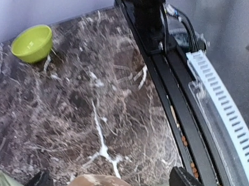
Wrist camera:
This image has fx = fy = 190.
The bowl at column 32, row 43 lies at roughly forty-four centimetres from the camera.
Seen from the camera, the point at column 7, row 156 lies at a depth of twenty-nine centimetres.
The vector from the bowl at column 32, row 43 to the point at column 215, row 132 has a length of forty-seven centimetres.
